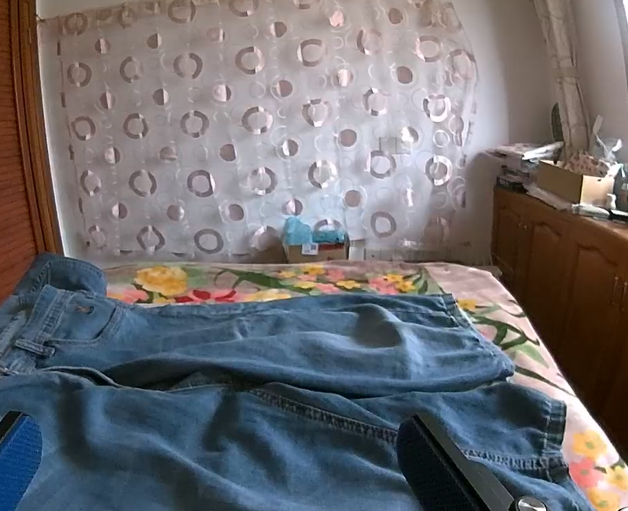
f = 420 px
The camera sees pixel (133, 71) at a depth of 198.2 cm.
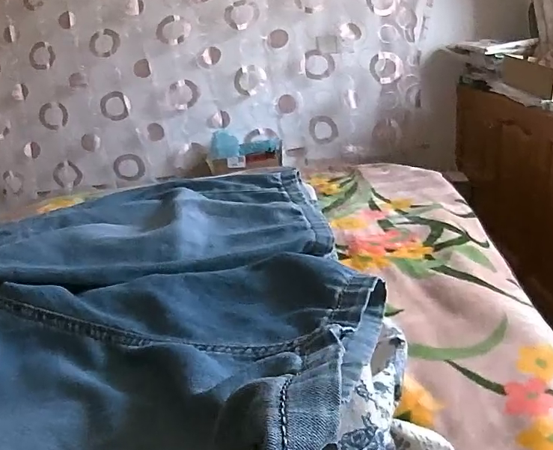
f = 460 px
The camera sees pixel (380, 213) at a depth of 112.1 cm.
